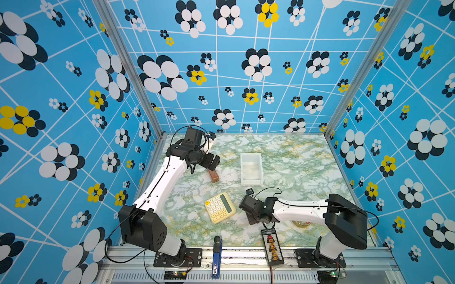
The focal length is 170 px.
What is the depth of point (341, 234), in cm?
44.9
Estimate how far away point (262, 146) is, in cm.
115.4
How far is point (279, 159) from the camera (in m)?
1.086
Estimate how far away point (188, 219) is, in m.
0.859
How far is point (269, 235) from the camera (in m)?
0.799
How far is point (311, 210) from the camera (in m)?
0.498
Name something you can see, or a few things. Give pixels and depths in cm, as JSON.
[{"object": "blue black utility knife", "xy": [217, 240], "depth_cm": 75.4}, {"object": "yellow calculator", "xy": [219, 207], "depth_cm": 86.9}, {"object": "black remote with orange buttons", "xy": [273, 249], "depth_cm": 75.4}]
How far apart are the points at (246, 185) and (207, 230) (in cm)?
30.1
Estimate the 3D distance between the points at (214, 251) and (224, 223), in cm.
14.4
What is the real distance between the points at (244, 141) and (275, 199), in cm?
61.7
